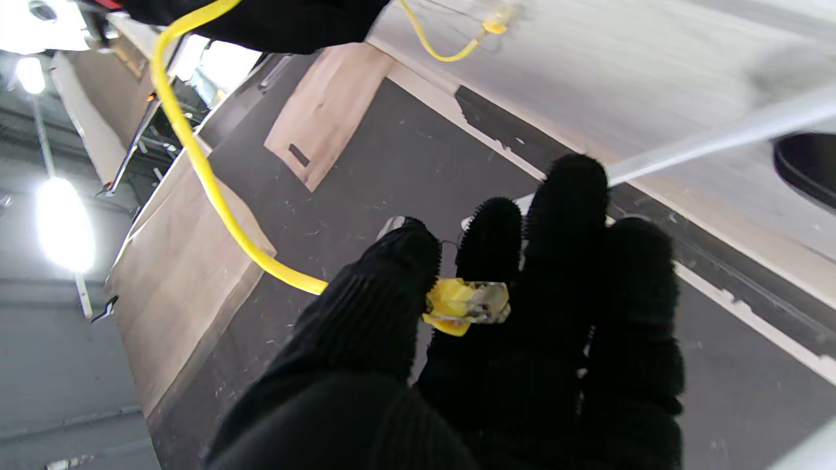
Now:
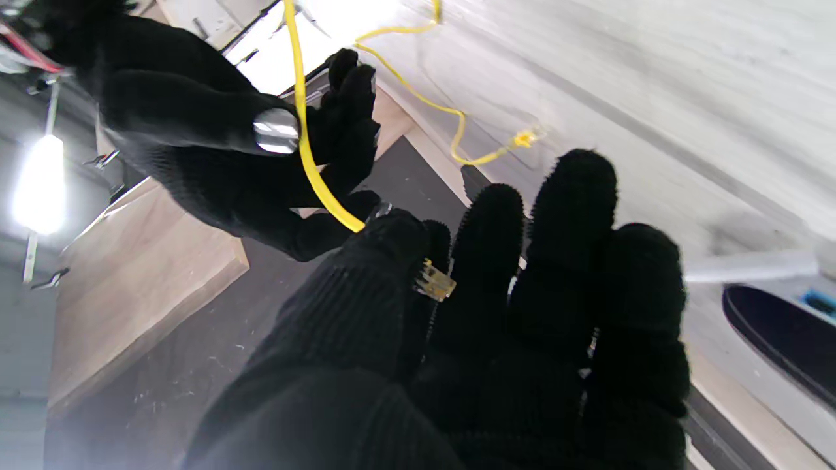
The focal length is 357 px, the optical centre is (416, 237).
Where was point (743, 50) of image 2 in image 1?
out of view
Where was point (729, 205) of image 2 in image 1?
[768, 42]
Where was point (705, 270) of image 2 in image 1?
[745, 129]
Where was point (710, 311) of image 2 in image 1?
[754, 174]
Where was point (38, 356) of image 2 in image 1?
[123, 376]
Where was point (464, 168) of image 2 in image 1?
[457, 94]
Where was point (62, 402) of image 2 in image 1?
[155, 410]
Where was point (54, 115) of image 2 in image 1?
[50, 157]
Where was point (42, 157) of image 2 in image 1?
[56, 201]
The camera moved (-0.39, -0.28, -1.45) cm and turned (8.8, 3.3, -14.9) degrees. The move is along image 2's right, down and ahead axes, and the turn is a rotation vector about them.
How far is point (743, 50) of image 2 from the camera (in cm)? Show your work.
Match in image 1: out of view, so can't triangulate
Depth ~ 13.7 cm
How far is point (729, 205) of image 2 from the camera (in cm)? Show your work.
Match in image 1: (768, 42)
Lens distortion: too large to triangulate
Depth ~ 19.9 cm
